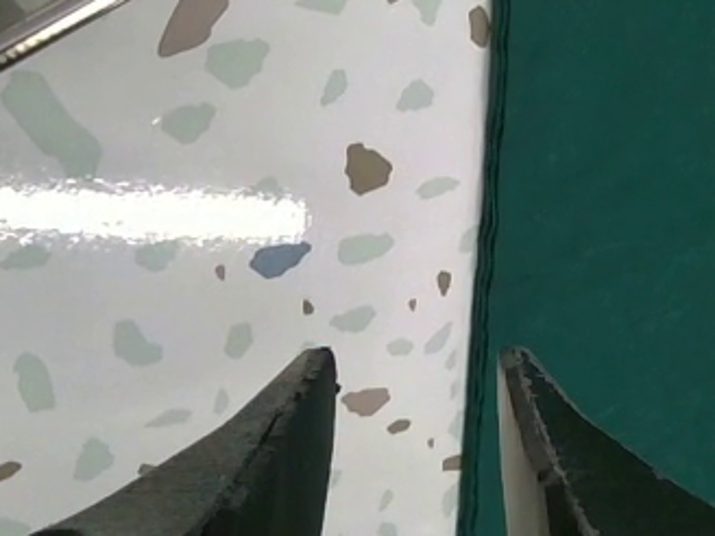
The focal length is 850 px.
The camera's distance to the point at (395, 410) is greater than its distance to the point at (589, 460) by 8.8 inches.
The photo places the point at (171, 229) at a depth of 9.4 inches.
The point at (271, 88) appears at a camera distance of 9.3 inches.
The point at (356, 524) appears at a camera distance of 13.0 inches.
The camera depth at the point at (456, 94) is 10.6 inches.
The point at (487, 162) lies at roughly 11.4 inches from the camera.
In the real scene, the point at (487, 162) and the point at (456, 94) are separated by 1.2 inches, point to point.
Measured point to point, the point at (356, 524) and the point at (589, 460) are 9.9 inches apart.
